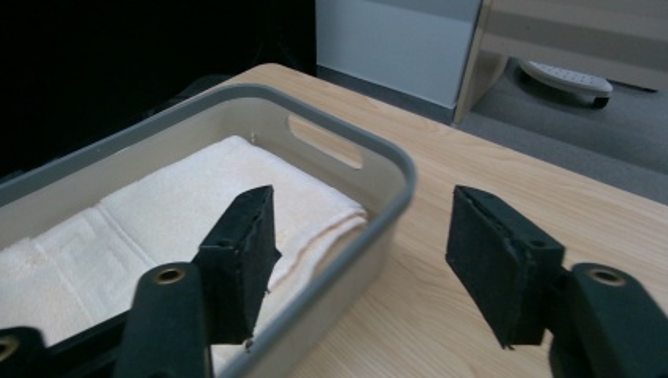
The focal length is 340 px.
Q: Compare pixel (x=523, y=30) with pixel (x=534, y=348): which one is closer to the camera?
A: pixel (x=534, y=348)
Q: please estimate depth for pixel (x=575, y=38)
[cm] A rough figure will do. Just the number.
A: 104
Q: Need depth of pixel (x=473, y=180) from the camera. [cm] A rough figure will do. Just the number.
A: 33
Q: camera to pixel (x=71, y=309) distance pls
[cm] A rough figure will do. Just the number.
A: 19
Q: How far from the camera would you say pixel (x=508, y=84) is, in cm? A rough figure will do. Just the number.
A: 165
